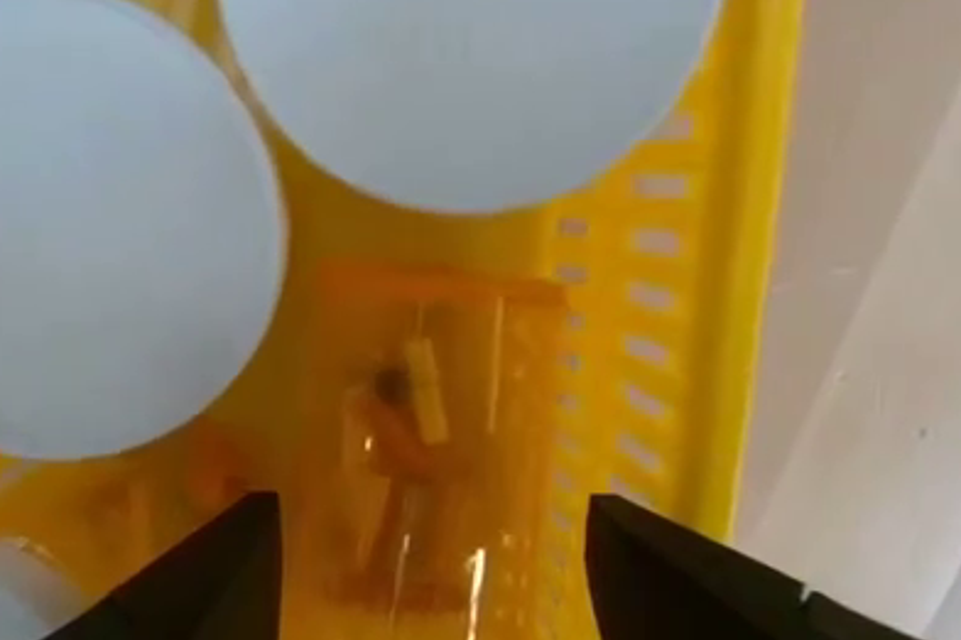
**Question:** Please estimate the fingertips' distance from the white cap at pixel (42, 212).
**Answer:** Approx. 65 mm

